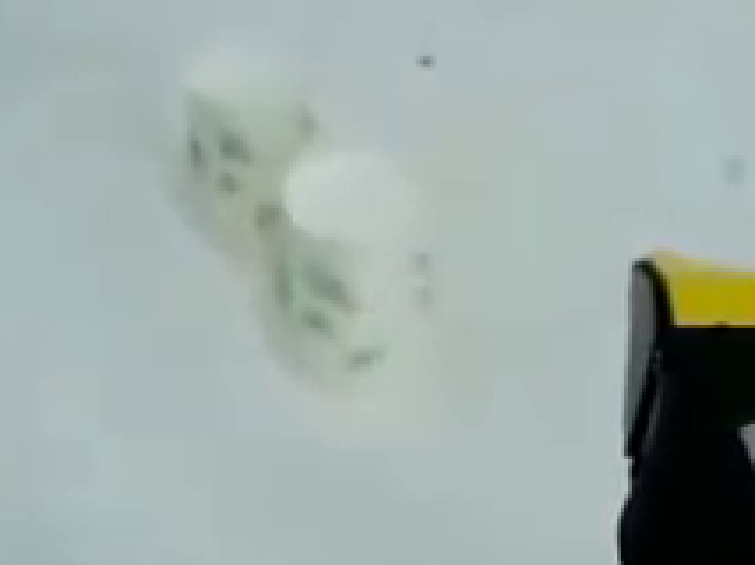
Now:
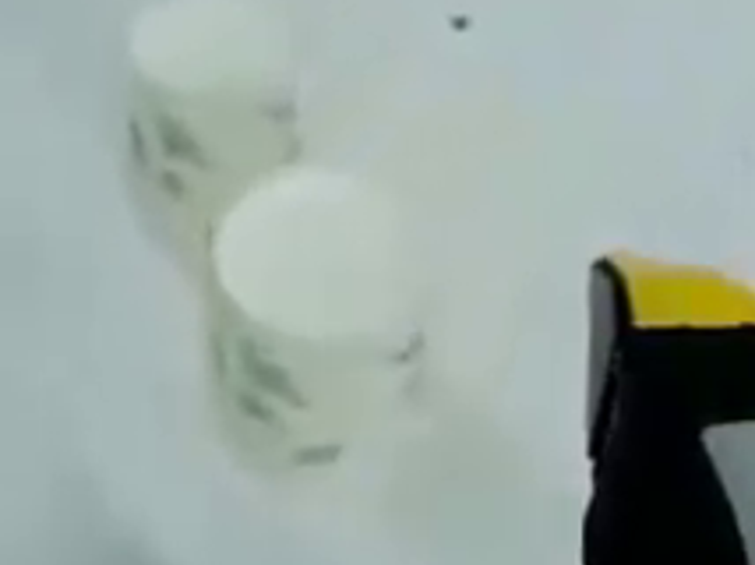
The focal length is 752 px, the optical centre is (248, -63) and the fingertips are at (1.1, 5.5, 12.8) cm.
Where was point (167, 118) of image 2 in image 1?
[222, 128]
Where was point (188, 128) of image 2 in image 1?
[240, 133]
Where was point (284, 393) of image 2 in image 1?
[343, 305]
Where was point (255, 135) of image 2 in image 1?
[288, 136]
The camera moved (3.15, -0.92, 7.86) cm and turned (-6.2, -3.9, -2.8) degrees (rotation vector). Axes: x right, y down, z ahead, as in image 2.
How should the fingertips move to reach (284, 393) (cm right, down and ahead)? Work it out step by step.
In image 1: (343, 305)
Lens distortion: too large to triangulate
Estimated depth ≈ 14.9 cm
Right of the camera ≈ 0.8 cm
Down from the camera ≈ 10.4 cm
From the fingertips = (right, down, depth) - fingertips = (0.8, 10.4, 14.9) - (1.1, 5.5, 12.8) = (-0.3, 4.9, 2.1) cm
Is that point where the fingertips would close? no
